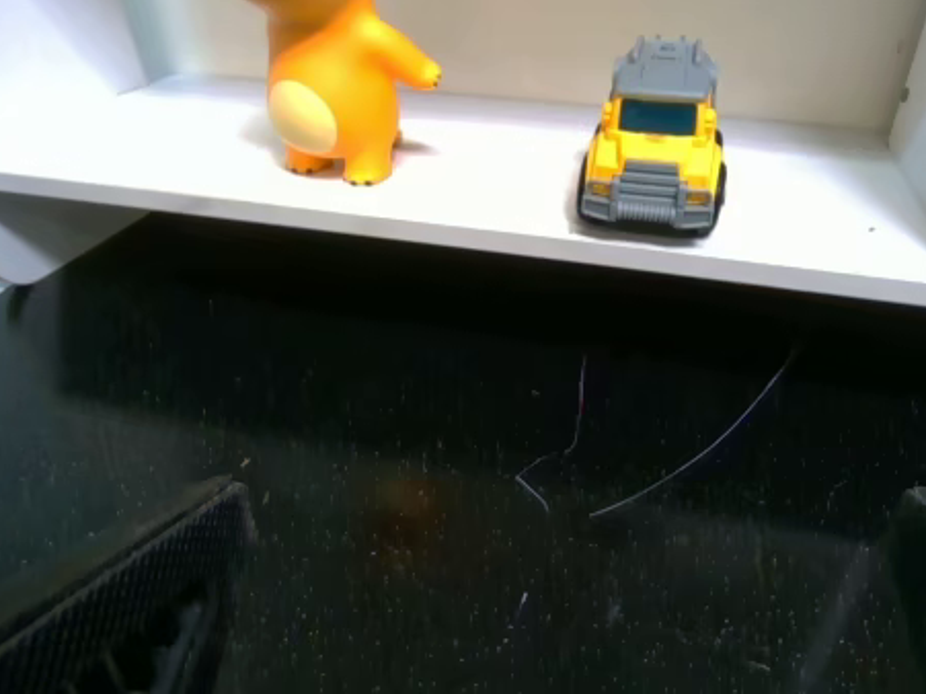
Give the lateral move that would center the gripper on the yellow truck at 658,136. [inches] right 1.5 in
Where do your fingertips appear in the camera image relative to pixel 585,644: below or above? above
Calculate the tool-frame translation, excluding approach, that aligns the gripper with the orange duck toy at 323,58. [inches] left 4.4 in / up 1.9 in
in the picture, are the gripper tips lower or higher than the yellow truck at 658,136 lower
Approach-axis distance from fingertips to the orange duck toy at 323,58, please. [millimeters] 252 mm
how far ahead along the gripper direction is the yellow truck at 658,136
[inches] 8.1 in
